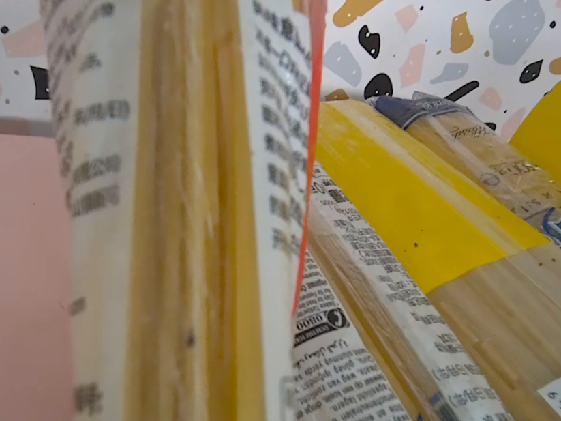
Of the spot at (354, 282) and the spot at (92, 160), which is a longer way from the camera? The spot at (354, 282).
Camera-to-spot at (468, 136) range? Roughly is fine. 29cm.
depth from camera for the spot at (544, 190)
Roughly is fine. 26cm.
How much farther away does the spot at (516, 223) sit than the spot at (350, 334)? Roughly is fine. 8cm.
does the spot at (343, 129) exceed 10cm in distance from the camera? Yes.
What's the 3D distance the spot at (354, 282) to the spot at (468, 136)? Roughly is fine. 17cm.
